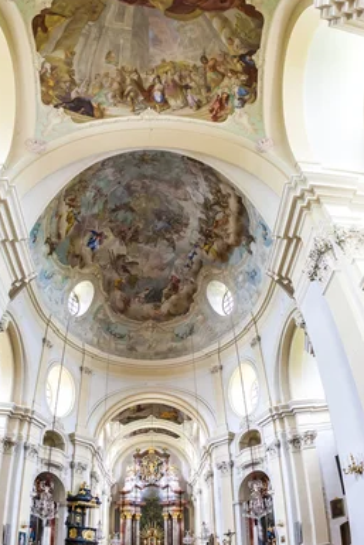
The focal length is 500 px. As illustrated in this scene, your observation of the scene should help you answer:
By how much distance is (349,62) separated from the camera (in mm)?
13518

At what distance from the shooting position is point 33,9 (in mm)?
11886

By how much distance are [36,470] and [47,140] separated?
42.9ft

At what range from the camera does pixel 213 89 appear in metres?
14.4

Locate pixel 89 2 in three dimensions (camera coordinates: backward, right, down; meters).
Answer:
(-12.31, -2.25, -6.55)

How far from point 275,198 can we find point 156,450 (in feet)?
97.9

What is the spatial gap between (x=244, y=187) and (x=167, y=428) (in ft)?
74.6

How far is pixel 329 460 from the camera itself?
60.0ft

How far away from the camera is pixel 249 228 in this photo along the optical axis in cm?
1997

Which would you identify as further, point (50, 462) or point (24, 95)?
point (50, 462)

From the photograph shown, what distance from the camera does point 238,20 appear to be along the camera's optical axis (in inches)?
504

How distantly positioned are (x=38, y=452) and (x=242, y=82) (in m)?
15.7

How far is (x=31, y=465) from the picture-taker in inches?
752

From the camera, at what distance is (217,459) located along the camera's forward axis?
24.0m

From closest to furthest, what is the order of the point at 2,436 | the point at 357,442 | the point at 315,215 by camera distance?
the point at 357,442
the point at 315,215
the point at 2,436

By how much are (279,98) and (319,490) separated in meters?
13.2

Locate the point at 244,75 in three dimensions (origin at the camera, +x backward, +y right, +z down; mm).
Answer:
(-13868, 1651, -5286)

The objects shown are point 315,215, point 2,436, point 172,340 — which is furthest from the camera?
point 172,340

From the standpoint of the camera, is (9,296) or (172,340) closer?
(9,296)

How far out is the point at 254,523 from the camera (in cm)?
2145

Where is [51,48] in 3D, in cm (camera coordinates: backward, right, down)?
(-1293, -337, -574)

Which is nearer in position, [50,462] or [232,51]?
[232,51]

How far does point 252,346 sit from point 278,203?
885 cm
